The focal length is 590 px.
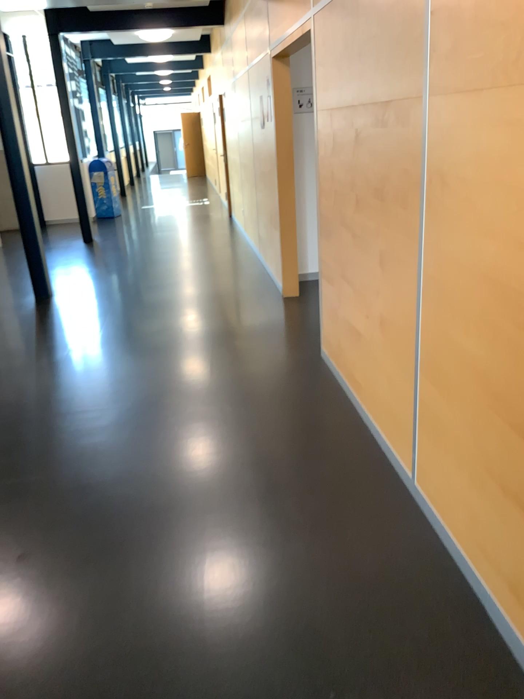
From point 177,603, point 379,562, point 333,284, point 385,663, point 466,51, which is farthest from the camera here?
point 333,284

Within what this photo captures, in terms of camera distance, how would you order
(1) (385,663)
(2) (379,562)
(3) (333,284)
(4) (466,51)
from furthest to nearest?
(3) (333,284) > (2) (379,562) > (1) (385,663) > (4) (466,51)

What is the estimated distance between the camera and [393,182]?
7.47ft

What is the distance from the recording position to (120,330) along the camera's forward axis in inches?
192

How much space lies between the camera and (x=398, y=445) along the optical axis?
2568 millimetres

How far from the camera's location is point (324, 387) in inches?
144

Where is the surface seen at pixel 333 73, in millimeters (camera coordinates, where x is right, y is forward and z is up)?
(355, 2881, 1319)

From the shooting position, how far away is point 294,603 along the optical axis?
1985 millimetres

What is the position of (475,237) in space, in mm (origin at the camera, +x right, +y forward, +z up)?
(611, 1670, 297)

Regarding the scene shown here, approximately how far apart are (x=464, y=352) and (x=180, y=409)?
2.02 meters

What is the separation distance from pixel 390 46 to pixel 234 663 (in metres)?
2.15

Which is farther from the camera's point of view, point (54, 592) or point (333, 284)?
point (333, 284)

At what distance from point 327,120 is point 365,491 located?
1886 mm

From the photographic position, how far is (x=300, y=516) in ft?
7.99

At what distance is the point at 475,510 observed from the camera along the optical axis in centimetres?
184

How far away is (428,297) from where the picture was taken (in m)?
2.07

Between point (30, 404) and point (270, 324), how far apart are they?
78.5 inches

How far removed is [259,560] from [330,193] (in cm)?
188

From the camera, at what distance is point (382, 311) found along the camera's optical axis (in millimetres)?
2602

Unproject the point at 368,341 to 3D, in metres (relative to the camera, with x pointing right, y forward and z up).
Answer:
(0.52, 2.85, 0.00)

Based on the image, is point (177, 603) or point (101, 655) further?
point (177, 603)

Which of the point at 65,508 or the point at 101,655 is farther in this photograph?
the point at 65,508

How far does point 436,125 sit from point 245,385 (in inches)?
88.9
